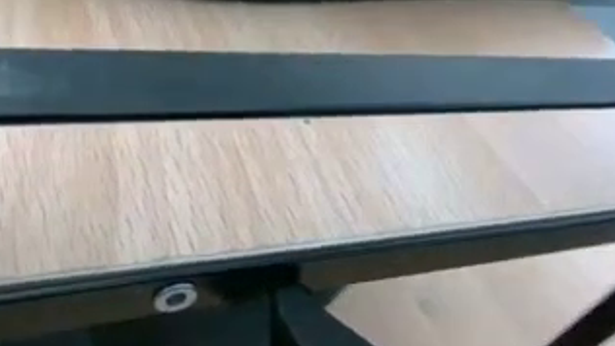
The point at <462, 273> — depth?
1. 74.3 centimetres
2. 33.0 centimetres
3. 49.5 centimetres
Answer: 2
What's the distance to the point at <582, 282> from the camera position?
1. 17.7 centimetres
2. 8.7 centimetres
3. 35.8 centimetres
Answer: 3
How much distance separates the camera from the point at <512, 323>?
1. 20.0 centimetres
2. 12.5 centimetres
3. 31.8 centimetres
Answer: 3
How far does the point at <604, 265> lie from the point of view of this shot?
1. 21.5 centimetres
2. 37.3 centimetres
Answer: 2
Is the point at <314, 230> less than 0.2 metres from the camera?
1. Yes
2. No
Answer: 1
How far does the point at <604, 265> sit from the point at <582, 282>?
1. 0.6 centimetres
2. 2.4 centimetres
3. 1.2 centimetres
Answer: 2
